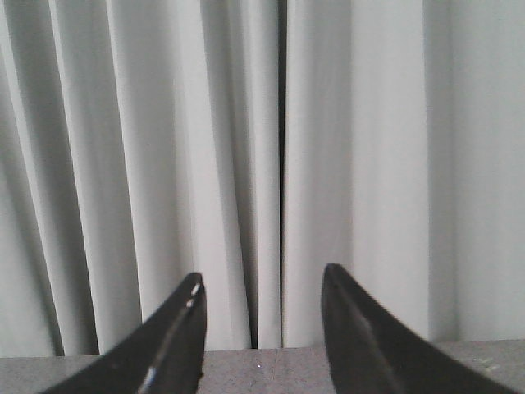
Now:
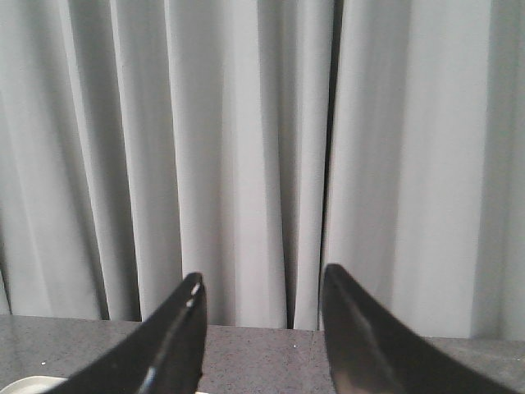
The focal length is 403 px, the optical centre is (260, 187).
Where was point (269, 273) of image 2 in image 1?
[230, 292]
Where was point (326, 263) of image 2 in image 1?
[285, 273]
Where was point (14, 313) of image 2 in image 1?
out of view
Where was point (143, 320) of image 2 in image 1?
[100, 353]
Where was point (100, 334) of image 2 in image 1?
[54, 372]
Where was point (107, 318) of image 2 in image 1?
[61, 354]
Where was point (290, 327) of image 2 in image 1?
[254, 347]
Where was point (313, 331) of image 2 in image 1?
[277, 349]
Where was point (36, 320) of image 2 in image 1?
out of view
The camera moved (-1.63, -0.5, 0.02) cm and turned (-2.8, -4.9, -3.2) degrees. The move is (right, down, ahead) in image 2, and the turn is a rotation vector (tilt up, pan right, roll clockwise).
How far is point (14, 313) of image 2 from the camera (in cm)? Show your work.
Same point in image 1: out of view, so can't triangulate
Depth by eye ~ 80.1 cm
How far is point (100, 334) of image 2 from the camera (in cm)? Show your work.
Same point in image 1: (54, 372)
Lens distortion: small
With the camera's turn undone = (54, 372) rotated by (2.8, 4.9, 3.2) degrees = (91, 332)
Disparity in x = 91 - 100 = -9 px, too small to triangulate
Depth by eye ~ 70.3 cm
